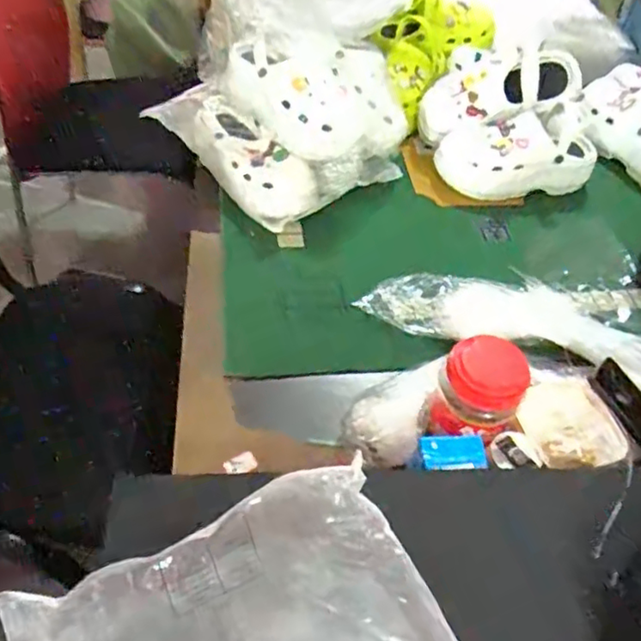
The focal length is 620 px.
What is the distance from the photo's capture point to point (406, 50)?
1107 millimetres

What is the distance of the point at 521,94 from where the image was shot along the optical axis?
99.7 centimetres

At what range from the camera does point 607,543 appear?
570mm

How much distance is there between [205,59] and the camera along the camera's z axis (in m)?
0.992

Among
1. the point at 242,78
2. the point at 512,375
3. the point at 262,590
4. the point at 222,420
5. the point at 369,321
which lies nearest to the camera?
the point at 262,590

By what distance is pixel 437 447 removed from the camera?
0.633 meters

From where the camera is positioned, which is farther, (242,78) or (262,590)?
(242,78)

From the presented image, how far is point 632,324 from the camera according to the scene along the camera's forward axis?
88.3 cm

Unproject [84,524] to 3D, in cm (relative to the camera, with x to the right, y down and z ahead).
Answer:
(-33.8, 29.3, 89.4)

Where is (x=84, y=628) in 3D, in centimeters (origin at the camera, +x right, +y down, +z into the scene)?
(-18.2, 23.7, 48.0)

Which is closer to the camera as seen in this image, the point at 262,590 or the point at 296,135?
the point at 262,590

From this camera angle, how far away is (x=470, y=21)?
4.088 feet

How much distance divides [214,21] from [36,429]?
66.5 cm

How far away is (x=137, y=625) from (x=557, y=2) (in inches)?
62.53

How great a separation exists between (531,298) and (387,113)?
378 millimetres

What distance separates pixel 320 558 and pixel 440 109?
814 mm

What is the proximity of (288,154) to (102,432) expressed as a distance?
495mm

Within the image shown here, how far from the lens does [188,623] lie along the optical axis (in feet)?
1.585

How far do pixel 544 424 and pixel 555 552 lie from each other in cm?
16.9

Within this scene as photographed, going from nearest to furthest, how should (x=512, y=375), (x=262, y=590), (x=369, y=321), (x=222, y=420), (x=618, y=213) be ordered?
(x=262, y=590)
(x=512, y=375)
(x=222, y=420)
(x=369, y=321)
(x=618, y=213)

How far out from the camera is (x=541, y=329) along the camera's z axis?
0.846 m

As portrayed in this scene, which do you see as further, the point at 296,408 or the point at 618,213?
the point at 618,213

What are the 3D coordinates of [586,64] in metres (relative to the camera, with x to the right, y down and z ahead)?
(0.561, -0.542, 1.317)
